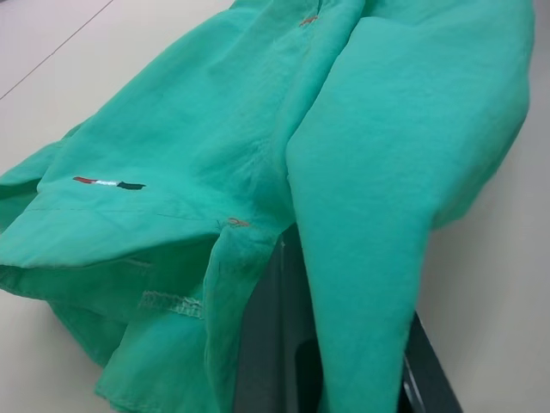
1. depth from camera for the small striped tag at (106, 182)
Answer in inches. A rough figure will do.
5
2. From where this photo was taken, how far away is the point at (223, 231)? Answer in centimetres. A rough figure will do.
9
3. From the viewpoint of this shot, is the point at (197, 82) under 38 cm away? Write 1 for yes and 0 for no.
1
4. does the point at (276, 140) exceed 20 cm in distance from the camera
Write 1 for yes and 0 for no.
0
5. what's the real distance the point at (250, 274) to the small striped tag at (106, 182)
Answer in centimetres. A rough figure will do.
8
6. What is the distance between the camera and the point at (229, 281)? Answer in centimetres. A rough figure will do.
8
